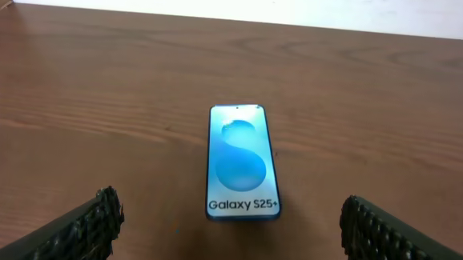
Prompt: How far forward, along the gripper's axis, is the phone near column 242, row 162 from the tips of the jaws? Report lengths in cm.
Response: around 16.8 cm

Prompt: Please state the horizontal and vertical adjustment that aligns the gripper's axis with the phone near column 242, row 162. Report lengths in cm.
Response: 1.3 cm to the right and 10.0 cm down

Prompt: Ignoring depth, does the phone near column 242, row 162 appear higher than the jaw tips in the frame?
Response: yes

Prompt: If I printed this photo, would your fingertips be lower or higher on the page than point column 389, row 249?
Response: higher

